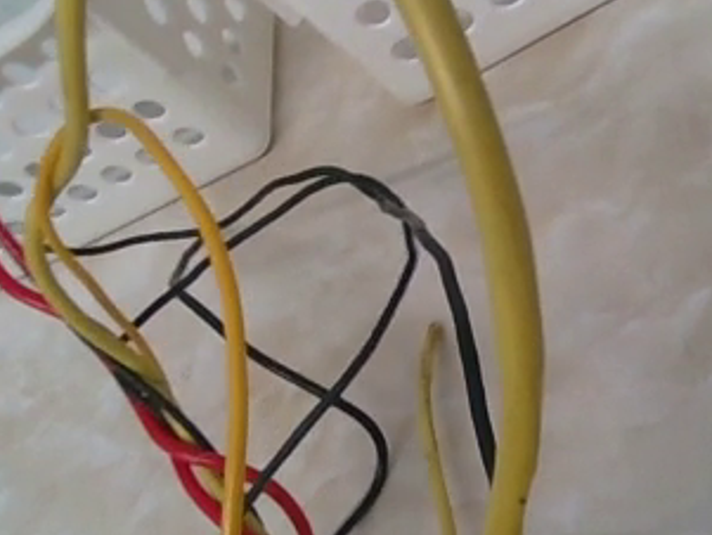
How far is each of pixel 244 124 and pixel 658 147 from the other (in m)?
0.129

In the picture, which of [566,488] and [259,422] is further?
[259,422]

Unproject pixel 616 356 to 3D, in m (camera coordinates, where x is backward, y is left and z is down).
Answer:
(-0.192, -0.055, 0.019)

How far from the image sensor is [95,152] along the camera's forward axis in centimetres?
28.7

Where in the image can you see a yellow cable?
(457,105)

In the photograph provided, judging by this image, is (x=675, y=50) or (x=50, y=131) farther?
(x=50, y=131)

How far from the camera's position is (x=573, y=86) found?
23.3 cm

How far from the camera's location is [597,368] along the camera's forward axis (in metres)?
0.193

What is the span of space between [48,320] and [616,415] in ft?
0.695

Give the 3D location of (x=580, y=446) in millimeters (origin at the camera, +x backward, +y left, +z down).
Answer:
(-188, -46, 37)

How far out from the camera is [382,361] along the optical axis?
0.232m

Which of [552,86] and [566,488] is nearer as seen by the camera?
[566,488]

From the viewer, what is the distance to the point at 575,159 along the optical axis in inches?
8.73

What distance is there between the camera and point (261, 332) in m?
0.263

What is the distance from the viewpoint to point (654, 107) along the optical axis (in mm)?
214

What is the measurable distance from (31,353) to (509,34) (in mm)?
191

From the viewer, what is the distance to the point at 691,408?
177 millimetres

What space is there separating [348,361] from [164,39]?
3.95 inches
